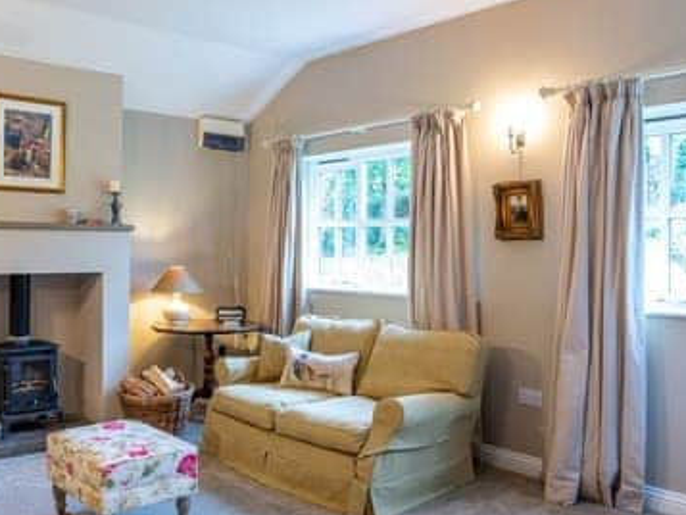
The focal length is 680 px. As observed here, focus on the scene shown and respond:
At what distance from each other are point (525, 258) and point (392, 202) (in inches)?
48.1

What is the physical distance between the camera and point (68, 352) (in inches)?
193

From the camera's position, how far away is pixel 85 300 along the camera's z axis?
486cm

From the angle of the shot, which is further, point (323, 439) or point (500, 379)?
point (500, 379)

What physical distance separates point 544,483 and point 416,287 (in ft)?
4.46

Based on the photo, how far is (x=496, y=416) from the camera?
14.1ft

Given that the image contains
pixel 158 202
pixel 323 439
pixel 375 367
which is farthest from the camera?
pixel 158 202

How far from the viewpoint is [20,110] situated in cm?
429

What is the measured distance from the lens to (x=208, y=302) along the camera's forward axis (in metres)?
5.76

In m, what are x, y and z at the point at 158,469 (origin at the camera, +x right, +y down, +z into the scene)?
(-0.82, 0.94, 2.95)

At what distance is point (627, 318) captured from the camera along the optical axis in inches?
143

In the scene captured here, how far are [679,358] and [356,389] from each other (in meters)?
1.71

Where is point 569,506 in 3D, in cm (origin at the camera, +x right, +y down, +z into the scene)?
(114, 127, 369)

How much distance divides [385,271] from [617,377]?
1.87 m

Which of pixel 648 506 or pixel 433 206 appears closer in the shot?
pixel 648 506

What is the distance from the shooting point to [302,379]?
431 cm

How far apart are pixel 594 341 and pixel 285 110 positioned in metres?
3.07

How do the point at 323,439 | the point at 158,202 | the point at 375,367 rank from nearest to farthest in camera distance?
the point at 323,439, the point at 375,367, the point at 158,202

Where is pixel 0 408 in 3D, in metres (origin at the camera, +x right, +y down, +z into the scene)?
(-2.27, 1.00, 4.27)

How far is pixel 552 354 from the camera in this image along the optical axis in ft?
13.2

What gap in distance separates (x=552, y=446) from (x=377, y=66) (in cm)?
273

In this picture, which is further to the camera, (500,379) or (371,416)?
(500,379)

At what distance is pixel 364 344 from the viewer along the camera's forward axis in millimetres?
4391
